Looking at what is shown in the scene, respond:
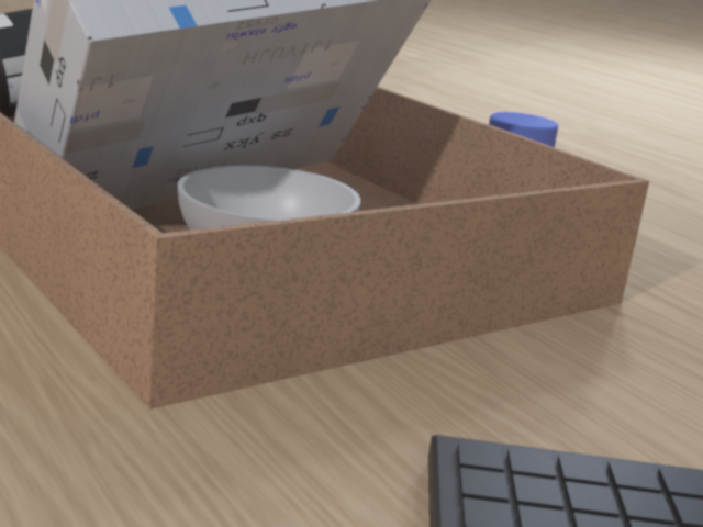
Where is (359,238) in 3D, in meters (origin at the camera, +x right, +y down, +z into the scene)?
(0.004, -0.011, 0.429)

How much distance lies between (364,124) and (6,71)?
0.874 feet

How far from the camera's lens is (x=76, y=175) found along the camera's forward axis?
432 millimetres

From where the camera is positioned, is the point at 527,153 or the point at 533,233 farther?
the point at 527,153

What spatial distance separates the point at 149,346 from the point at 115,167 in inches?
7.34

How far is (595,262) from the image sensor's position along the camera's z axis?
0.54 metres

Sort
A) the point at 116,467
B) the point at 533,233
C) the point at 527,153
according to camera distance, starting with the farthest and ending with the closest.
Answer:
the point at 527,153 > the point at 533,233 > the point at 116,467

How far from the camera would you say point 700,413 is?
1.467ft

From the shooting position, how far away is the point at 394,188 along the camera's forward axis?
0.72 m

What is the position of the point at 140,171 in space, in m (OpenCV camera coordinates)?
(-0.123, -0.054, 0.560)

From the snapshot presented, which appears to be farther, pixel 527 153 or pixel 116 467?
pixel 527 153

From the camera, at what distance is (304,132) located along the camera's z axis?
620 mm

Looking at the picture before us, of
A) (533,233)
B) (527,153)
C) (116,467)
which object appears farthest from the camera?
(527,153)

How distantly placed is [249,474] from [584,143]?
707 millimetres

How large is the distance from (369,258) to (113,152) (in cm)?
17.6

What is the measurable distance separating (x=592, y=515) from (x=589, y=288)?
232 mm

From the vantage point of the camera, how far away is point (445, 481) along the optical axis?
0.34 m

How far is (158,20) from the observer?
457mm

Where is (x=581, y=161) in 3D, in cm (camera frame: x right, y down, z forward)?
(13.7, -6.0, 57.4)

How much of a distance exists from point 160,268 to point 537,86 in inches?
39.23

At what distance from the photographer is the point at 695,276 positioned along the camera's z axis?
629 millimetres

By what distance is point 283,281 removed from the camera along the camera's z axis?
0.41m
